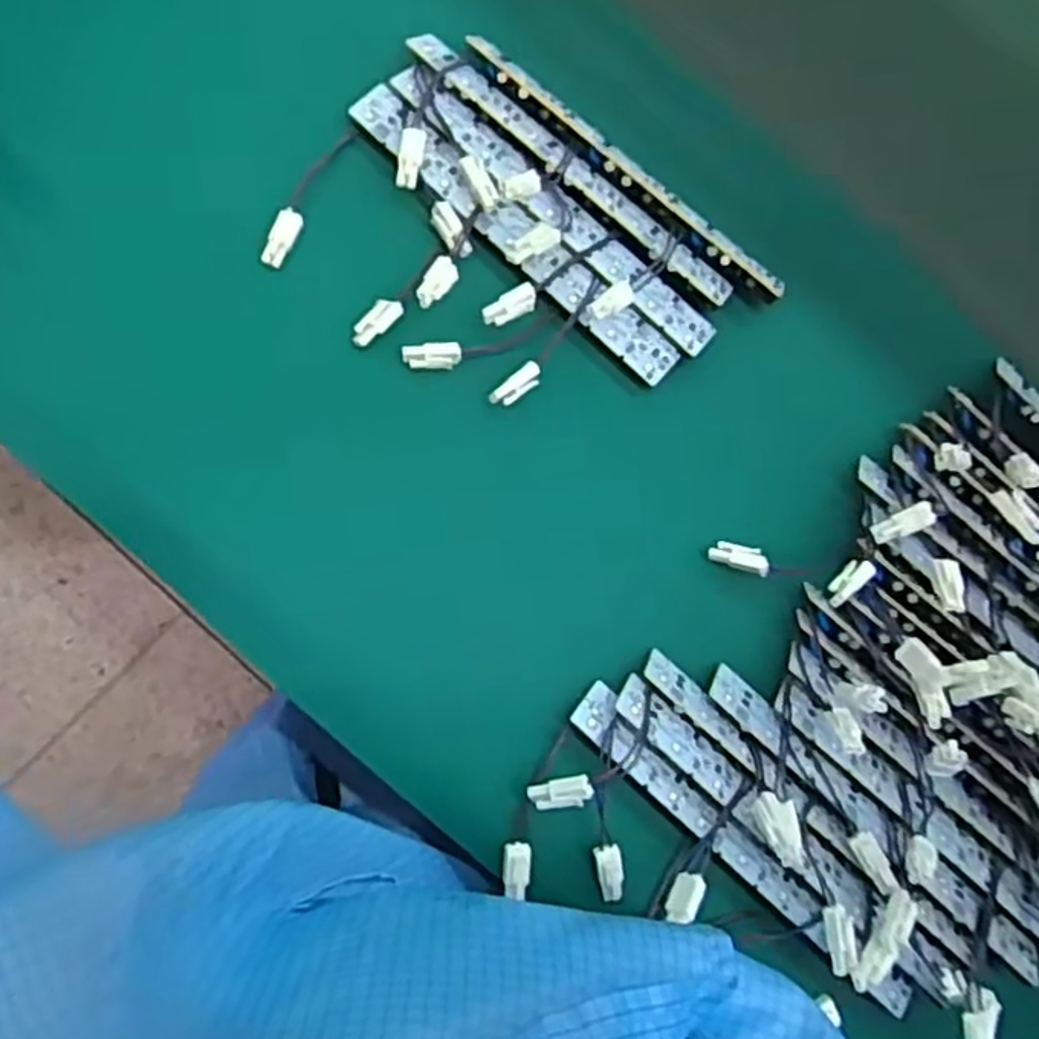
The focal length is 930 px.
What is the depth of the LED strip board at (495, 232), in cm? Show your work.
Endpoints: (370, 91), (677, 365)
Physical size ≈ 19.5 cm
Apparent size = √((677 − 370)² + (365 − 91)²) = 411 px
Depth = focal length × physical size / apparent size = 930 × 19.5 / 411 = 44.1 cm
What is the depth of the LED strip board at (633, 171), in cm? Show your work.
Endpoints: (464, 42), (779, 299)
Physical size ≈ 19.4 cm
Apparent size = √((779 − 464)² + (299 − 42)²) = 407 px
Depth = focal length × physical size / apparent size = 930 × 19.4 / 407 = 44.3 cm
